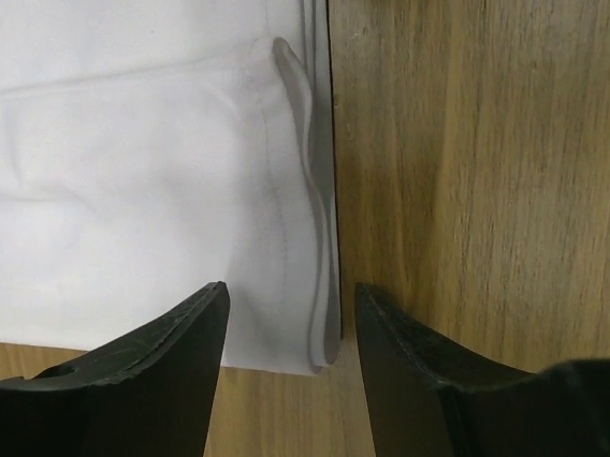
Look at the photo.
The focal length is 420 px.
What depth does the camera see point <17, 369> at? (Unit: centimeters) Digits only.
20.5
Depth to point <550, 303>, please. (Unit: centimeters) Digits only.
13.4
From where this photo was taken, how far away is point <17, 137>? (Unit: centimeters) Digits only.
17.7
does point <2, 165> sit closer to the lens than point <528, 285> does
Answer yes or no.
No
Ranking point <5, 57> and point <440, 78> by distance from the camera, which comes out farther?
point <5, 57>
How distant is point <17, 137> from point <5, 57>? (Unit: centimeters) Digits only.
3.1
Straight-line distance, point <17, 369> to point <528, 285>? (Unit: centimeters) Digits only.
23.3
